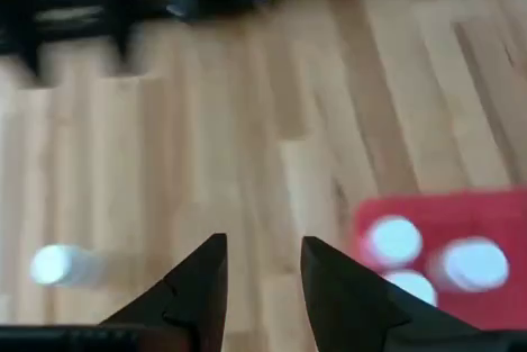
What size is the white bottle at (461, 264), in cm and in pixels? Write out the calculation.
Actual size ~ 7.0 cm
Endpoints: (429, 264), (508, 264)
Size in the image = 508 - 429 = 79 px
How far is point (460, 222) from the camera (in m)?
0.356
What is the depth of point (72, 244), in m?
0.405
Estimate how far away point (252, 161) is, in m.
0.405
